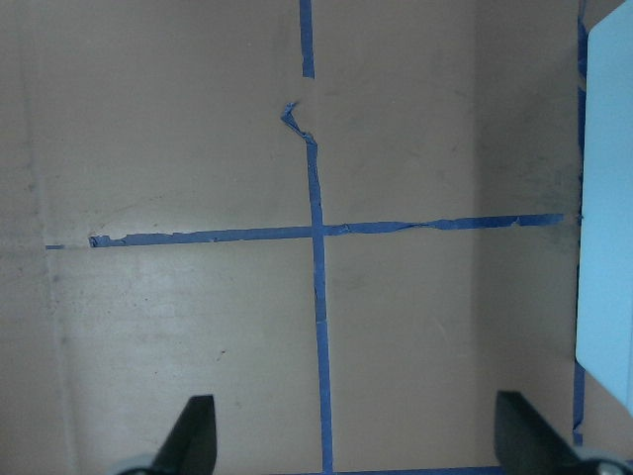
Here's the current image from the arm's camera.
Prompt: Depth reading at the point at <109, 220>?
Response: around 16.4 inches

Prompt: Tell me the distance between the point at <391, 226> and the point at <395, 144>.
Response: around 2.8 inches

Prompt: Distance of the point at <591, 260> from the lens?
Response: around 15.5 inches

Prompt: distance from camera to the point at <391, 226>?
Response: around 16.3 inches

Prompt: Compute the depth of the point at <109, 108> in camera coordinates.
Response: around 15.9 inches

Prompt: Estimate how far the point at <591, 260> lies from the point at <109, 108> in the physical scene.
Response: around 17.4 inches

